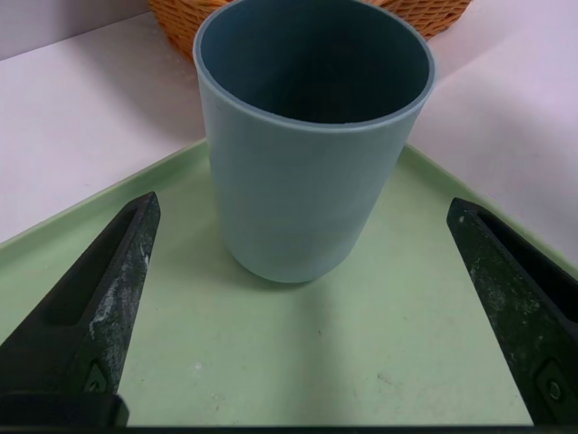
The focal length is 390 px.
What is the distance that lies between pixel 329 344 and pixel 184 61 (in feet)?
0.748

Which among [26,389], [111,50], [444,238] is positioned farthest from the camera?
[111,50]

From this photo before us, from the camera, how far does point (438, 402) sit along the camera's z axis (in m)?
0.161

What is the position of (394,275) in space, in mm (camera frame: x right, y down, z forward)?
(52, 29, 194)

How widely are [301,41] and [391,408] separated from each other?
14.9 cm

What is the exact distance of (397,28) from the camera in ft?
0.418

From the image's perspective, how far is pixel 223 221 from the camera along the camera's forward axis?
16.1 centimetres

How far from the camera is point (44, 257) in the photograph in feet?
0.601

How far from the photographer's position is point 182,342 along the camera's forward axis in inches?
6.53

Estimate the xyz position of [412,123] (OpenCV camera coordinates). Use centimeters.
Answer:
(3.5, -2.7, 11.2)

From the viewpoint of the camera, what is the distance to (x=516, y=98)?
0.292 metres

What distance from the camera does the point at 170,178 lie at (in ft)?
0.709

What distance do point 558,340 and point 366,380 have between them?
0.330 feet

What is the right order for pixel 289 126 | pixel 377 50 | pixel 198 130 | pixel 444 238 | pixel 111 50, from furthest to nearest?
pixel 111 50
pixel 198 130
pixel 444 238
pixel 377 50
pixel 289 126

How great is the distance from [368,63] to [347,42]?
0.011m

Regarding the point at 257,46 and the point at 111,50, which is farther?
the point at 111,50

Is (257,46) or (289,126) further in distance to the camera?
(257,46)

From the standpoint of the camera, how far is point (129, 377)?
0.156 m

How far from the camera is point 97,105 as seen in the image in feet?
0.824

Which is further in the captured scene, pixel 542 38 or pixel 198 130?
pixel 542 38

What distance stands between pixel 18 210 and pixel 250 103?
0.142 metres

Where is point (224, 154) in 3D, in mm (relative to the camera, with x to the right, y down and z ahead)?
(-19, -19, 117)

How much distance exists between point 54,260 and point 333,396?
14.4cm
